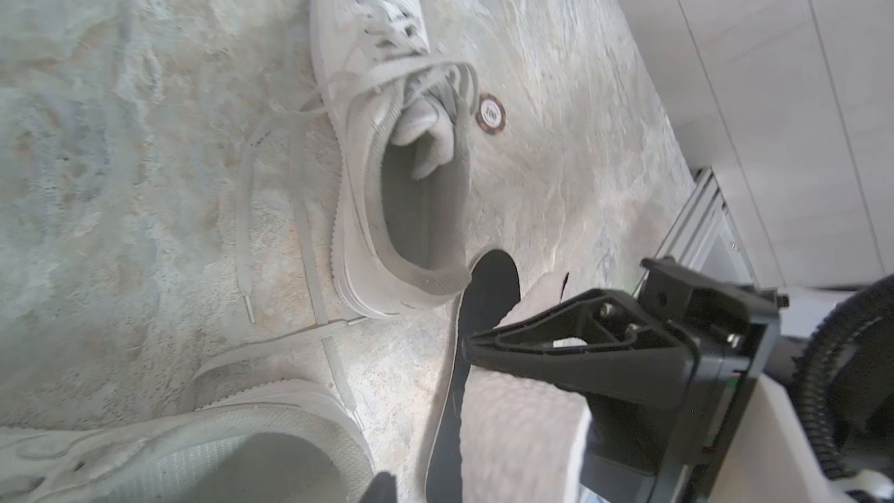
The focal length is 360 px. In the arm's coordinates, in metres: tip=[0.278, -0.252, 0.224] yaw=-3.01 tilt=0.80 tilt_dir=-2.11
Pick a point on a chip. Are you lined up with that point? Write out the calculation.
Chip: at (492, 114)
Spot straight below the gripper: (309, 385)
Error right in the picture ≈ 0.169 m
Error up in the picture ≈ 0.244 m
Picture right, in the arm's axes = (cos(yaw), sin(yaw)) = (cos(-3.01), sin(-3.01)) = (-0.991, -0.131)
Picture up, in the arm's axes = (-sin(yaw), cos(yaw)) = (0.131, -0.991)
Move = error right × picture right + error up × picture up = 0.169 × (-0.991, -0.131) + 0.244 × (0.131, -0.991) = (-0.136, -0.264) m
Goal = tip + move = (0.278, -0.252) + (-0.136, -0.264) = (0.142, -0.516) m
Distance to move = √((-0.136)² + (-0.264)²) = 0.297 m
Lined up (within 0.02 m)? 0.297 ≥ 0.02, so no
